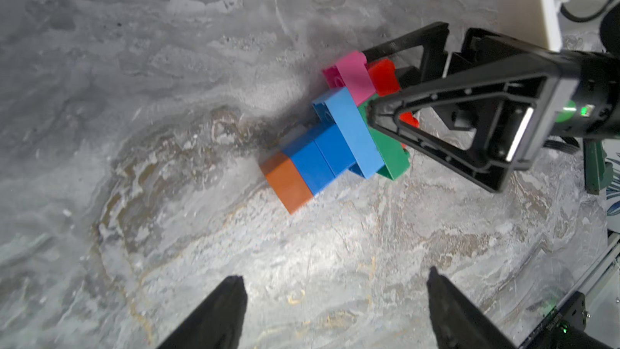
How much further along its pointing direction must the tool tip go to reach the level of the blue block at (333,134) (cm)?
10.6
